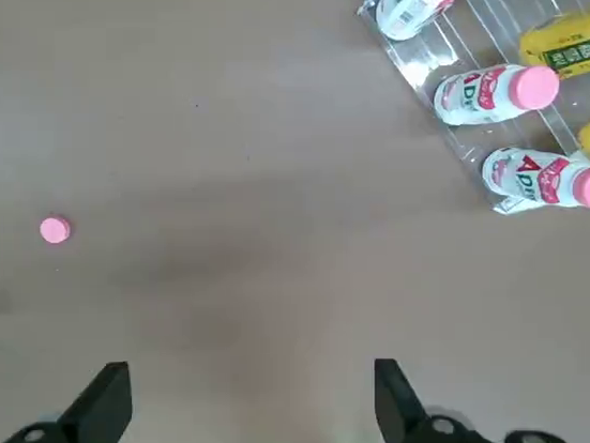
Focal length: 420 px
The distance between the camera and point (x=268, y=436) comes out to 27.5 inches.
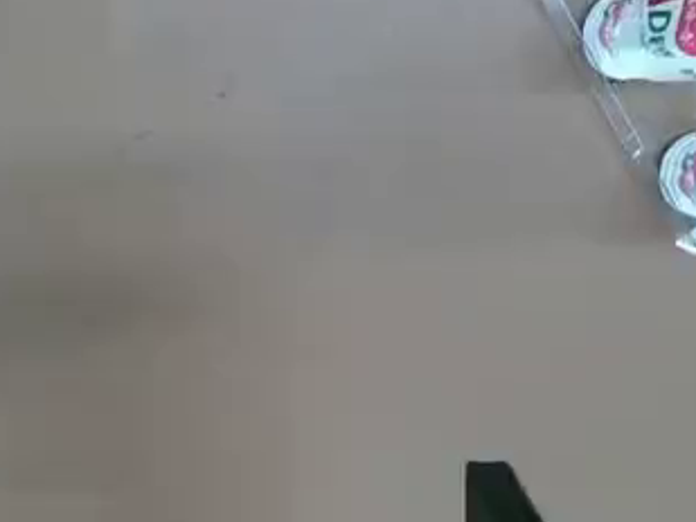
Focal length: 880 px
The distance between the camera and point (x=28, y=289) comes out to 25.1 inches.
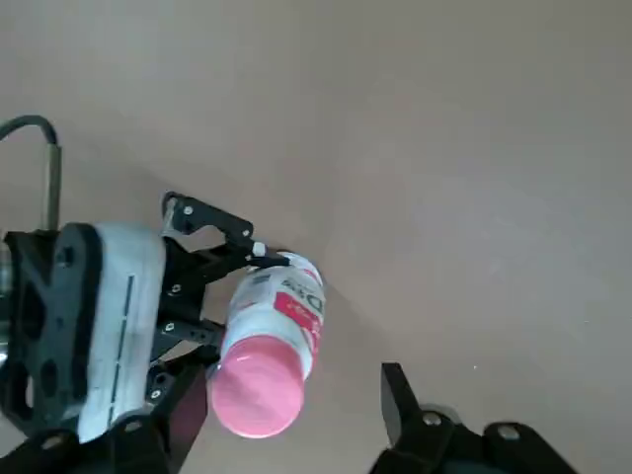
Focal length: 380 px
The distance between the camera and point (x=116, y=153) comes out to 13.3 inches.
